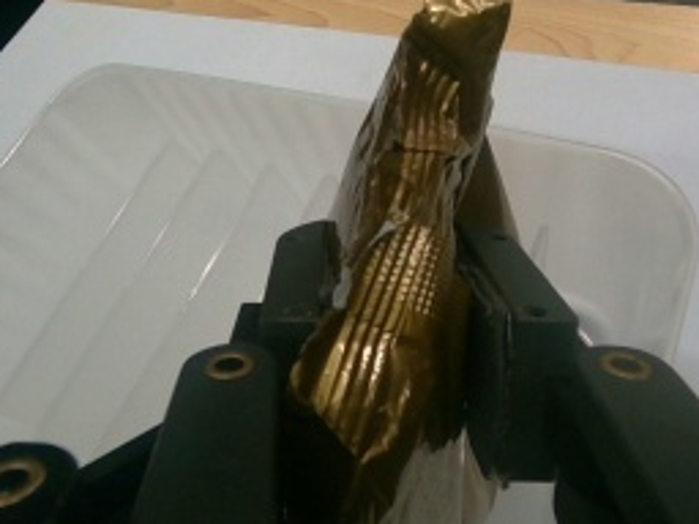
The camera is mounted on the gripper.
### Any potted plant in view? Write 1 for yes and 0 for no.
0

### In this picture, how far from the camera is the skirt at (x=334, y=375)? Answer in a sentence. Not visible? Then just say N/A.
N/A

### How far does the camera sit from the point at (x=659, y=197)? Tell me briefly.
About 5.9 inches.

### Please report the distance between the lens and the point at (x=80, y=282). Answer in a sentence.
I'd say 9.8 inches.

### Find the golden crinkled wrapper and give the pixel. Not visible? Then just say N/A.
(x=405, y=307)

